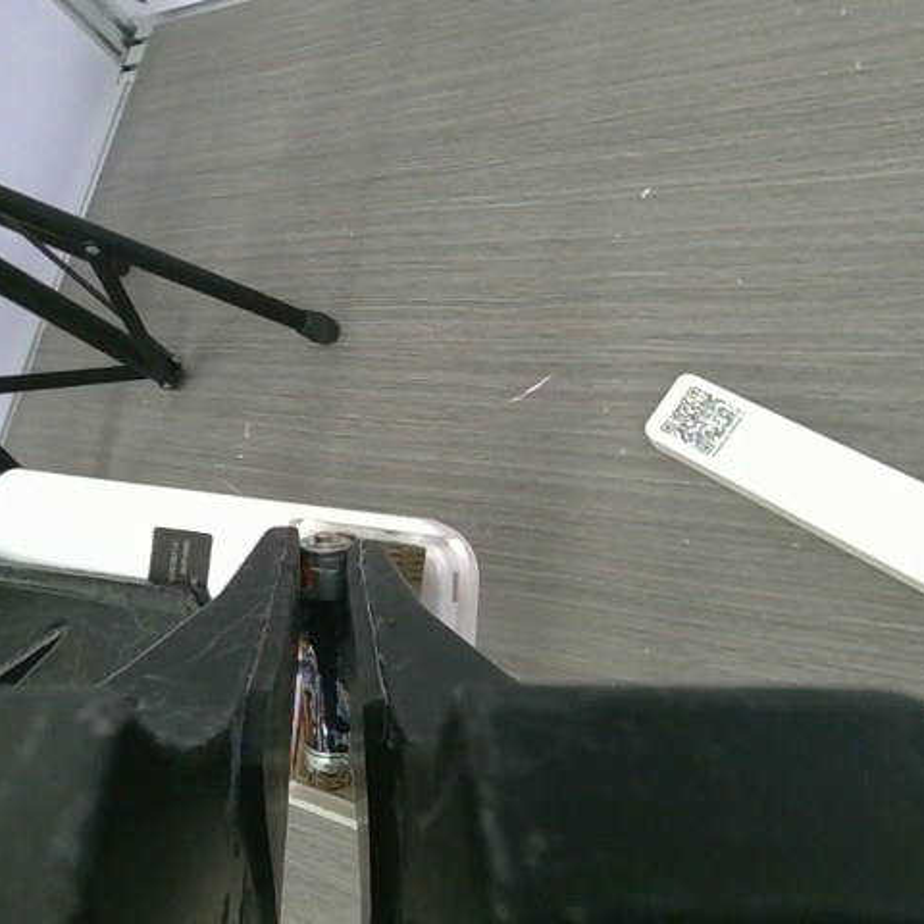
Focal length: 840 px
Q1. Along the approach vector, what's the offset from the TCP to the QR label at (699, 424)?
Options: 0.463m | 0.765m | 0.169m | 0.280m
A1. 0.169m

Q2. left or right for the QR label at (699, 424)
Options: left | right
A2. right

